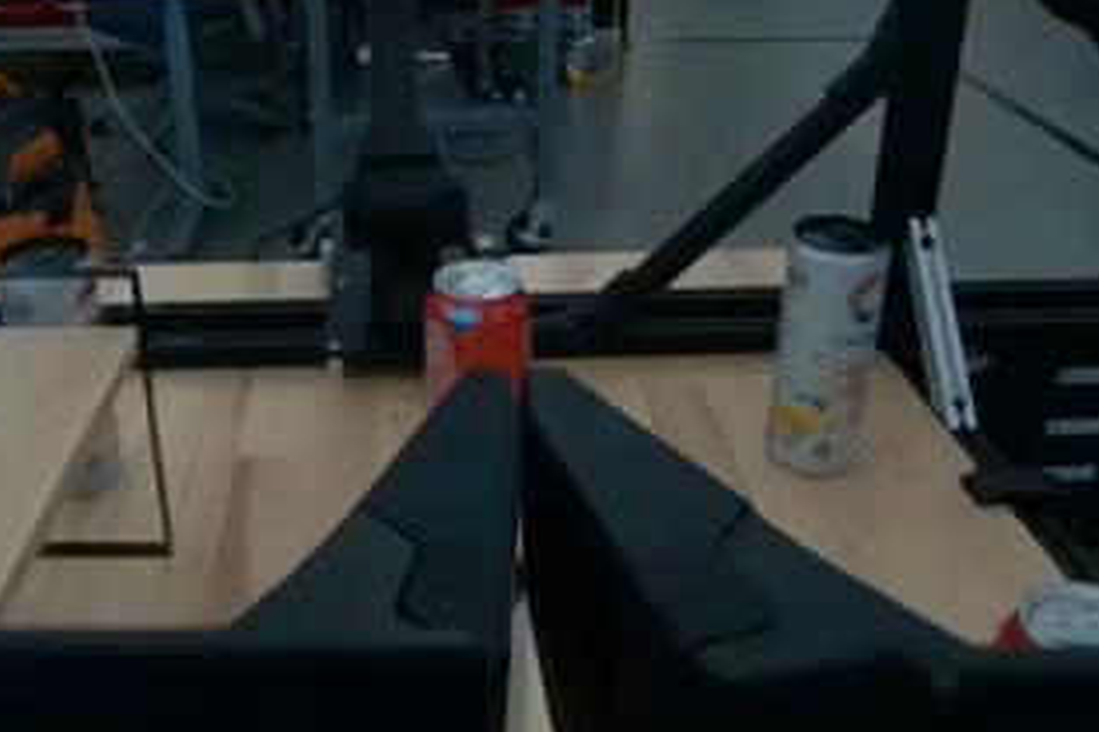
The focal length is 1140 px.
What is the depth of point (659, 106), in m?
4.063
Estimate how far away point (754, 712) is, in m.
0.051
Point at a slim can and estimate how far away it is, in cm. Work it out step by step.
Location: (834, 264)
Edge pixels: (808, 474), (843, 217)
Span in the image = √((843 − 808)² + (474 − 217)²) = 259 px
True span ≈ 16.2 cm
Depth = focal length × true span / span in the image = 1140 × 16.2 / 259 = 71.3 cm
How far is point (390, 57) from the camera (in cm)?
75.8
